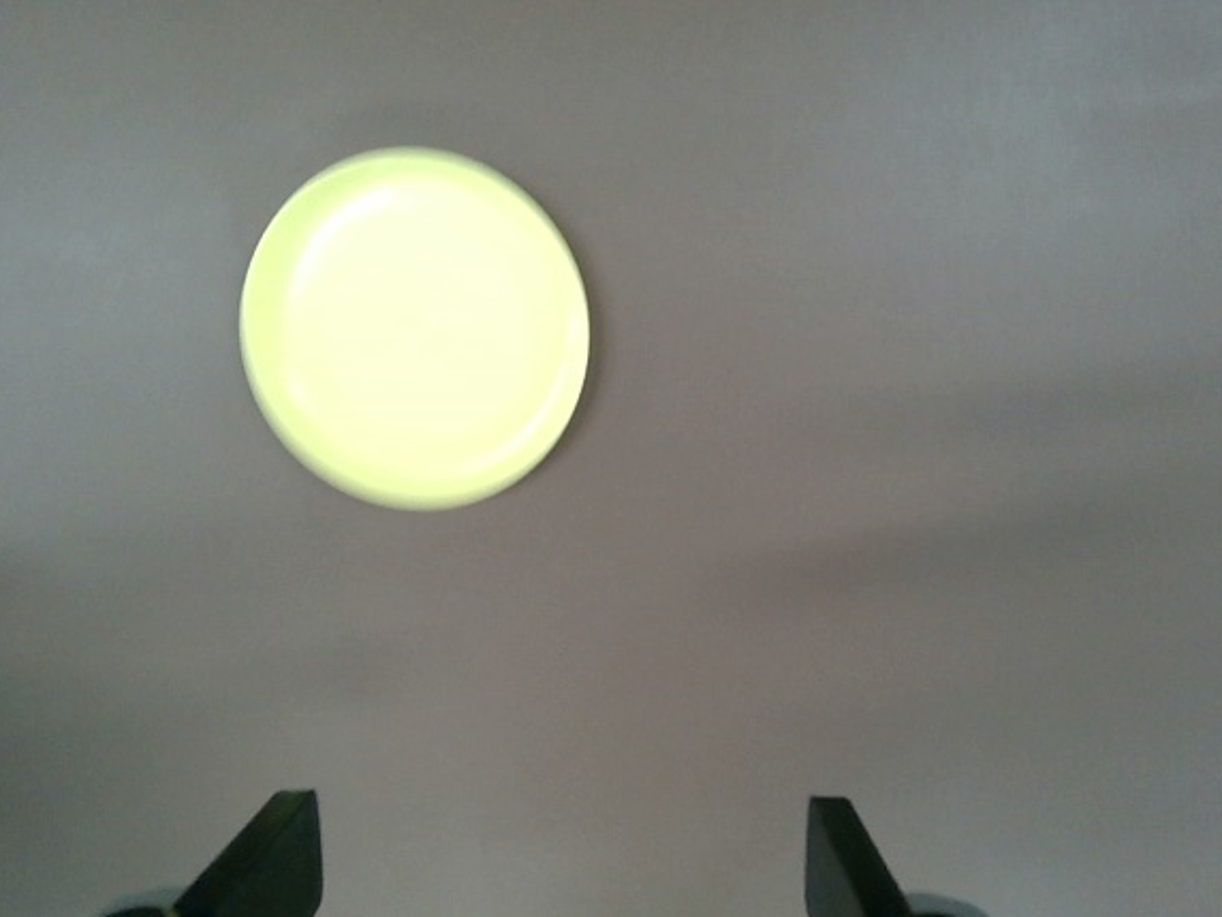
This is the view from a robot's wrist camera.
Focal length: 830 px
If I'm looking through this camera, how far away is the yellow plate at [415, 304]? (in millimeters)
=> 447 mm
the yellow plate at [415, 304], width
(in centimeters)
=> 18.3 cm
